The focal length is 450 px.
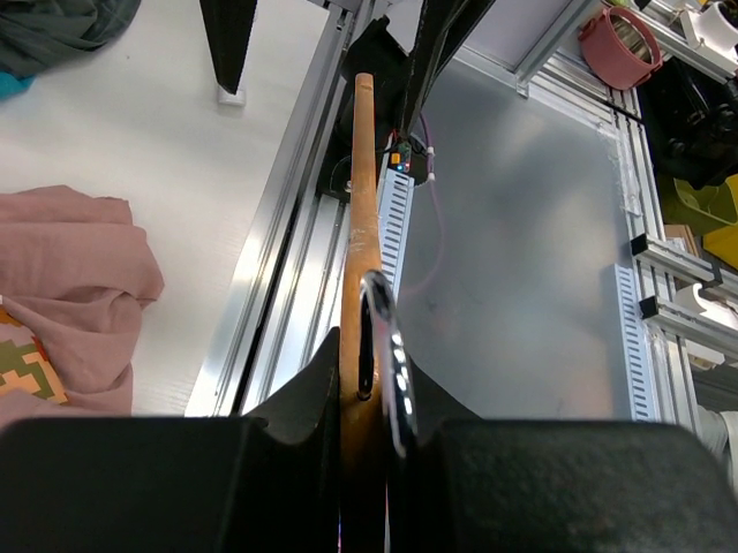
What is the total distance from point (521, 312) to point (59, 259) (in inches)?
19.06

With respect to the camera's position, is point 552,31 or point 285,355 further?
point 552,31

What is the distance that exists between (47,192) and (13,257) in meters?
0.082

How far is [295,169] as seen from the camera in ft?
1.711

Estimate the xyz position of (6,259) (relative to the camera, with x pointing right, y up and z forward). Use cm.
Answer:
(-27.6, 1.6, 33.6)

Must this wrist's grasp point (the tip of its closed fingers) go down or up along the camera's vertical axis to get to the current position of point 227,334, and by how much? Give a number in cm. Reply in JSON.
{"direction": "down", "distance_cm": 3.1}

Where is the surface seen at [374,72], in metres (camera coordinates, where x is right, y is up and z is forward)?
(0.003, 0.208, 0.445)

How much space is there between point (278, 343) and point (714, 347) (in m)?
0.653

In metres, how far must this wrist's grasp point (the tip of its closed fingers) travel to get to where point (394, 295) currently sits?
0.351

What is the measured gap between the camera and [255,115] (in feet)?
1.737

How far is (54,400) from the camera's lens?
302 millimetres

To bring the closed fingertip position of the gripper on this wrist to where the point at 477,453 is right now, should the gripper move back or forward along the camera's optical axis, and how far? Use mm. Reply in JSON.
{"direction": "back", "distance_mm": 108}

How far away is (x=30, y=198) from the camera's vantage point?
0.357 m

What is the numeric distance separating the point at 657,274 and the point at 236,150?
64.5cm

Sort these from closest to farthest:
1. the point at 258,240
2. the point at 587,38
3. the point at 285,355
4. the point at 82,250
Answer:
the point at 82,250 → the point at 285,355 → the point at 258,240 → the point at 587,38

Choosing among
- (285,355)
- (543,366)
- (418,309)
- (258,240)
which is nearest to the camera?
(285,355)

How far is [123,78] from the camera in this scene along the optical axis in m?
0.483

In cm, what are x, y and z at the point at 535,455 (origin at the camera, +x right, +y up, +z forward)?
(1.2, -1.3, 3.2)

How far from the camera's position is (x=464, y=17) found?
0.616ft

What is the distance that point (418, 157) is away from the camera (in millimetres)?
599

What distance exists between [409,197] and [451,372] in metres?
0.224

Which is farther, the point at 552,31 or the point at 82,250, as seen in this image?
the point at 552,31

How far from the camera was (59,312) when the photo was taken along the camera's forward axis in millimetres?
337

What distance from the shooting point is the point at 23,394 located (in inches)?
11.25

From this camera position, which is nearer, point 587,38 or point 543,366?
point 543,366

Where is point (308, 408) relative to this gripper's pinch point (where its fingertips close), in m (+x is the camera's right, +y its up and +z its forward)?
(-0.010, -0.004, -0.067)

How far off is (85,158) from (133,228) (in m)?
0.115
